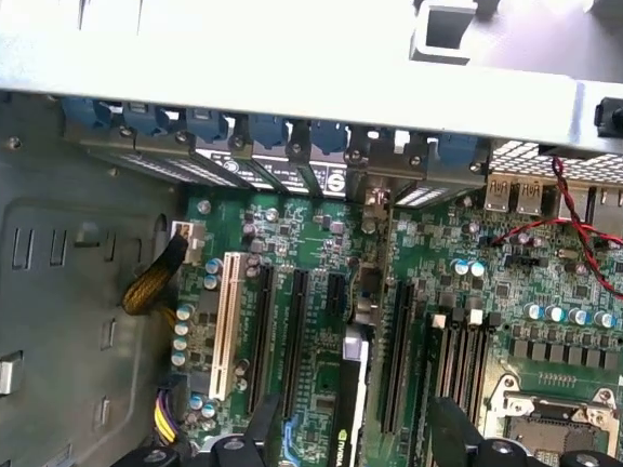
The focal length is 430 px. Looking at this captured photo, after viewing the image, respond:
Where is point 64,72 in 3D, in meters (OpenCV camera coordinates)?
(-0.063, -0.041, 0.110)

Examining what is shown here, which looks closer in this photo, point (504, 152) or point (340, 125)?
point (340, 125)

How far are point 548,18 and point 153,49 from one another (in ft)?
0.847

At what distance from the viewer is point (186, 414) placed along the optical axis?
0.836ft

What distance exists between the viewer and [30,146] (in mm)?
142

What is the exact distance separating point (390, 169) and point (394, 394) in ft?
0.513

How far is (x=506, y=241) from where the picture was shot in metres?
0.247

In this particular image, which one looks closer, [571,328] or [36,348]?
[36,348]

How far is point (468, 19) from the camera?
0.774 ft

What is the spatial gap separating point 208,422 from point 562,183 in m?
0.231

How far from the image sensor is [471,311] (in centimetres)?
23.3

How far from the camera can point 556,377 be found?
0.800 ft

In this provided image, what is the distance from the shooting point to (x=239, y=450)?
0.093 meters

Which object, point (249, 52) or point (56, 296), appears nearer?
point (249, 52)

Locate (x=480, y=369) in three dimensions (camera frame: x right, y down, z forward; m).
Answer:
(0.099, 0.080, 0.244)

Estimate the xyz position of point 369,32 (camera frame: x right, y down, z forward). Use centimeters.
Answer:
(3.7, -12.7, 27.1)

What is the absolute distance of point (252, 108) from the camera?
10.7 centimetres

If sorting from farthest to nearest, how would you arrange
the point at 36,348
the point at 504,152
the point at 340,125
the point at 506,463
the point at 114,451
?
the point at 114,451 > the point at 504,152 > the point at 36,348 > the point at 340,125 > the point at 506,463

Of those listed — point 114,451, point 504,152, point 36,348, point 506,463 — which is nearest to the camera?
point 506,463

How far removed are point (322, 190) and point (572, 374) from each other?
183 mm

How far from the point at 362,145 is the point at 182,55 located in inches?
2.55

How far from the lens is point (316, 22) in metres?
0.275

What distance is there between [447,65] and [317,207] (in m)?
0.159
